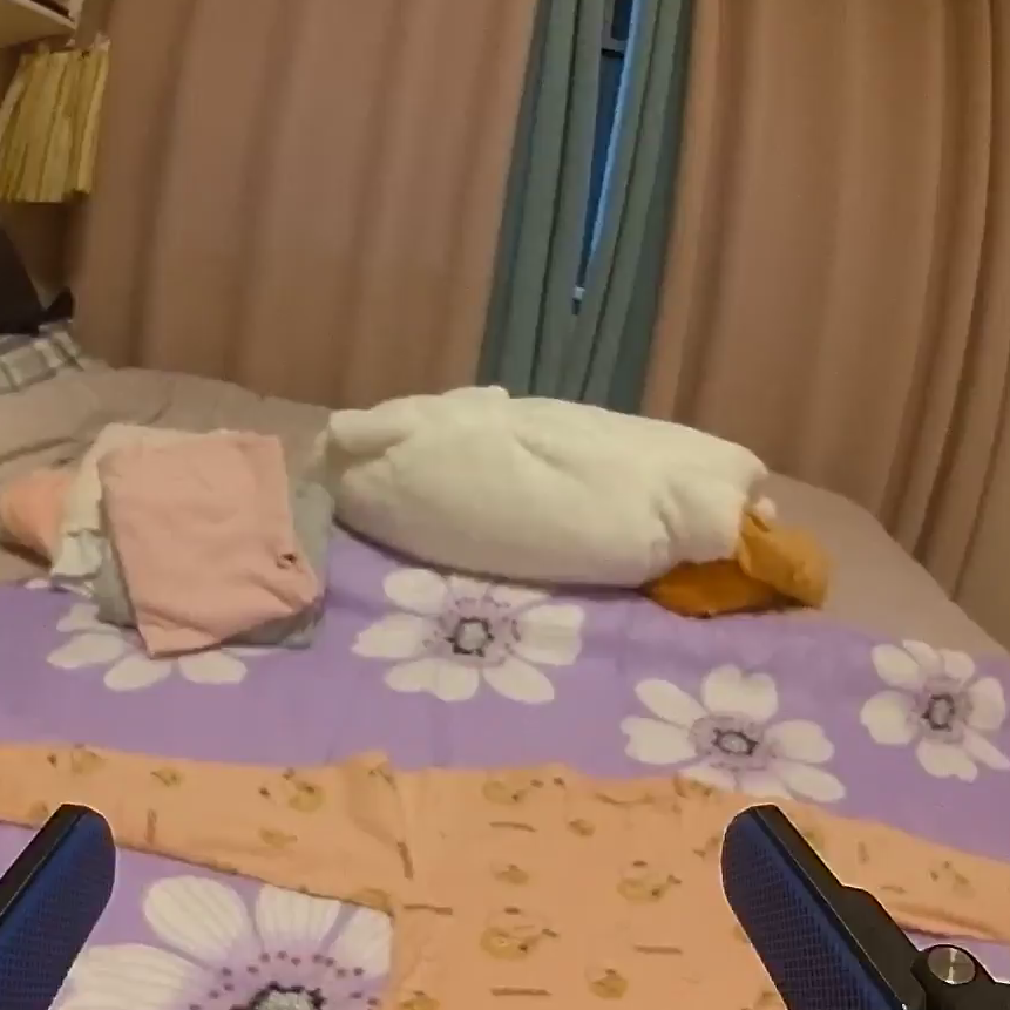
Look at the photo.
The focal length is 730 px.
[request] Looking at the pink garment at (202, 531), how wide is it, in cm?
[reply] 19.3 cm
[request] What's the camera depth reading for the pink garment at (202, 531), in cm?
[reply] 74.8 cm
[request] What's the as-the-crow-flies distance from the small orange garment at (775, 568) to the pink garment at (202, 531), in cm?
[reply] 66.3 cm
